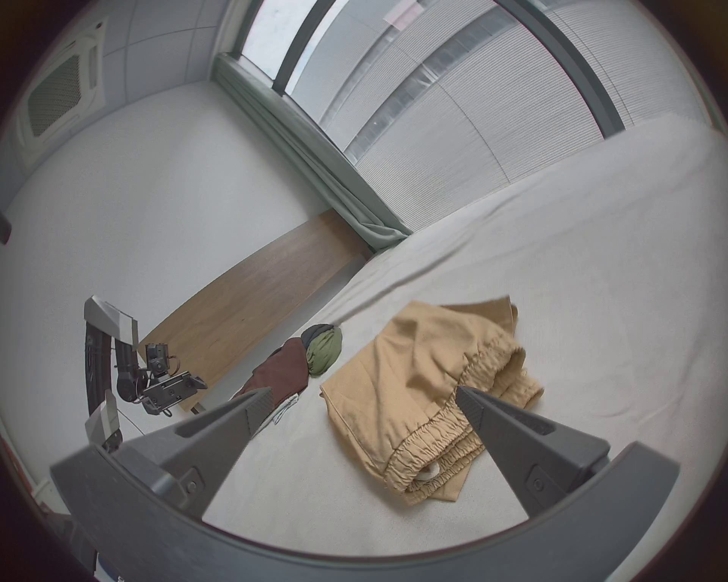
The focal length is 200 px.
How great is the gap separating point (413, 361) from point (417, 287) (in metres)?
0.295

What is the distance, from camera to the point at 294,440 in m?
0.280

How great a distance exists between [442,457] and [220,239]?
4.122ft

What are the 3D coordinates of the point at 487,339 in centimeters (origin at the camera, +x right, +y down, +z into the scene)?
(11.5, 4.4, 16.1)

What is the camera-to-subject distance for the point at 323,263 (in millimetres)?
1228

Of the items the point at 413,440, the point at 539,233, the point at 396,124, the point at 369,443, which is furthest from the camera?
the point at 396,124

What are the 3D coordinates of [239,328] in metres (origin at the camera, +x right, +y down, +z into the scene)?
(-0.603, 0.180, 0.860)

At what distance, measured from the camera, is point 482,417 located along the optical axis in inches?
2.53

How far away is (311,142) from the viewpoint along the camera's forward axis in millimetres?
1083

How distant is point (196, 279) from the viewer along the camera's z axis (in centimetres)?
81.7

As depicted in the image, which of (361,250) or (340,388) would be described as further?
(361,250)

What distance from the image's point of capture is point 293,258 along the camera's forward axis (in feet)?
3.683

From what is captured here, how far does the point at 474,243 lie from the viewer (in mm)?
454

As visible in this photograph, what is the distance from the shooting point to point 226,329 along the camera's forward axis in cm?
82.4

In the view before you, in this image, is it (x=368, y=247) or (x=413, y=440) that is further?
(x=368, y=247)

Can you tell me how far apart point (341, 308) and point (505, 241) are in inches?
23.88

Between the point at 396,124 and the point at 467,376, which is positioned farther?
the point at 396,124

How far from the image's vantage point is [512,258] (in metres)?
0.293

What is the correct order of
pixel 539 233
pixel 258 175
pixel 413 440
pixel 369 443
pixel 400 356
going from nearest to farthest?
pixel 413 440 → pixel 369 443 → pixel 400 356 → pixel 539 233 → pixel 258 175

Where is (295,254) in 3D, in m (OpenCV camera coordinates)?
(-0.402, -0.226, 1.138)

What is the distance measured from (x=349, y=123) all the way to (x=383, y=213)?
24.88 inches

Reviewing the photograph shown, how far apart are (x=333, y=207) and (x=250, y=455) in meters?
1.360

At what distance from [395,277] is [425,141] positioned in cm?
81.4
